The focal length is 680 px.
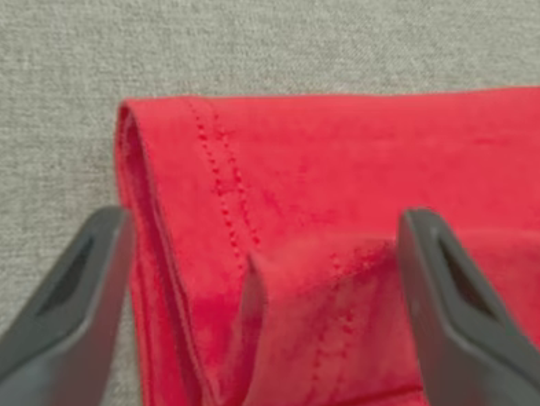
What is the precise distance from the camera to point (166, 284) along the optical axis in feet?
0.402

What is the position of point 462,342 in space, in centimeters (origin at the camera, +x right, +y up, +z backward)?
(2.2, -1.6, -7.9)

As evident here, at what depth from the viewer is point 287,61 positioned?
0.176m

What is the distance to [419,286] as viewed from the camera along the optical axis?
0.092 meters

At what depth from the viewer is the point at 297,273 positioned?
9.9 cm

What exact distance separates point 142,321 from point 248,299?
33 mm

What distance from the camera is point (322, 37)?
0.185 metres

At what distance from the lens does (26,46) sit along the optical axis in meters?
0.155

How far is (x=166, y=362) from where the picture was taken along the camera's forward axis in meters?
0.118

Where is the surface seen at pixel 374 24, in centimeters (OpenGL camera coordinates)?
(3.0, 5.2, -19.5)

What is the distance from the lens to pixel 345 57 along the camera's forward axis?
183 mm

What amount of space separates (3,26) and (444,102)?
0.109 meters

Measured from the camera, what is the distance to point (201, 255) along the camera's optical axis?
0.117 m

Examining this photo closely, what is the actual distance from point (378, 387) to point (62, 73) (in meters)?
0.099

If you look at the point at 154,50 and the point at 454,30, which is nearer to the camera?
the point at 154,50

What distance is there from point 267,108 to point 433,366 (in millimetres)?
71

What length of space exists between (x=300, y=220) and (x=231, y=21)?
0.074 meters

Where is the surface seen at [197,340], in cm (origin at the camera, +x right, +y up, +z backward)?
(-1.2, -2.2, -10.8)

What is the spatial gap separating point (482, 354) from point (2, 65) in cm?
12.3
